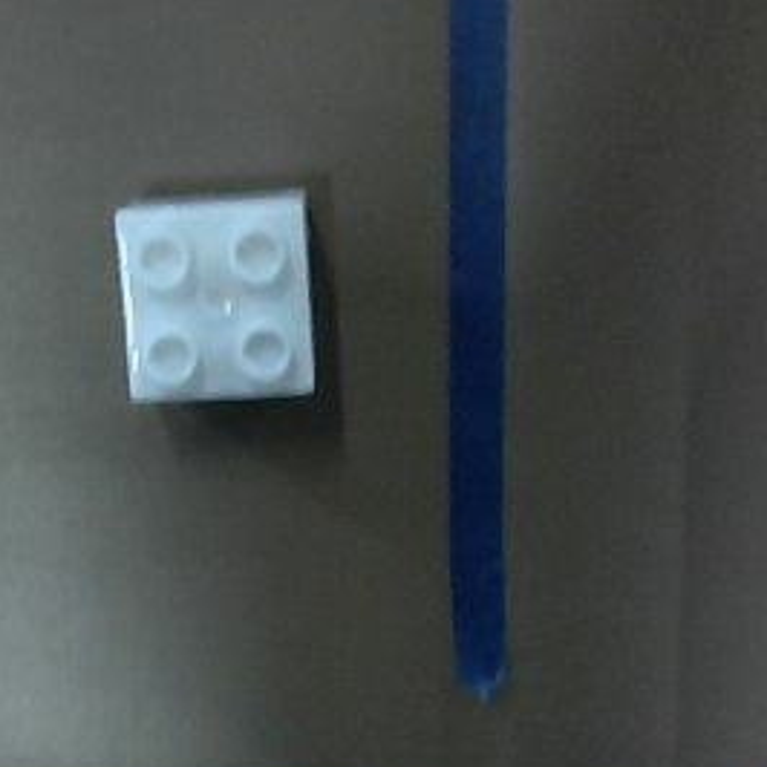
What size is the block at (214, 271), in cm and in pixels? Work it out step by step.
True size ≈ 3.5 cm
Edge pixels: (209, 197), (224, 398)
Apparent size = √((224 - 209)² + (398 - 197)²) = 202 px
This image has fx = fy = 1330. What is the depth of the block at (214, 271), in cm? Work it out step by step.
Distance = focal length × true size / apparent size = 1330 × 3.5 / 202 = 23.0 cm
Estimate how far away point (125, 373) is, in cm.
24.7
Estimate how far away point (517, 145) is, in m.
0.234
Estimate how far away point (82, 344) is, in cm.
24.6
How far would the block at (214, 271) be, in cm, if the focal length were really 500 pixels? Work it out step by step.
Distance = focal length × true size / apparent size = 500 × 3.5 / 202 = 8.7 cm
